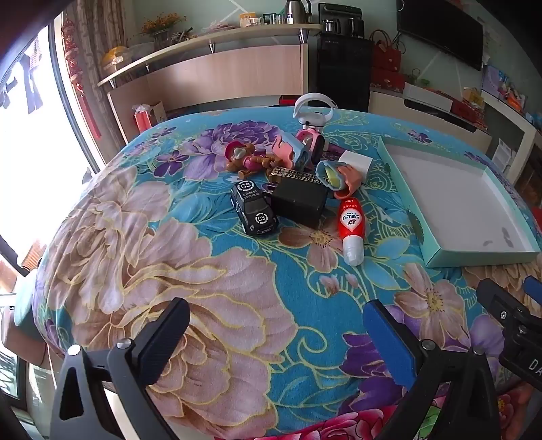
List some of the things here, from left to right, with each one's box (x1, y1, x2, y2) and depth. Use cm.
- brown teddy bear toy: [225, 141, 282, 179]; 26.1 cm
- black toy car: [231, 179, 278, 236]; 19.5 cm
- black box: [271, 177, 328, 229]; 19.6 cm
- red glue bottle: [338, 198, 366, 266]; 18.8 cm
- white small box: [338, 150, 373, 183]; 24.6 cm
- red handbag: [370, 67, 405, 93]; 101.4 cm

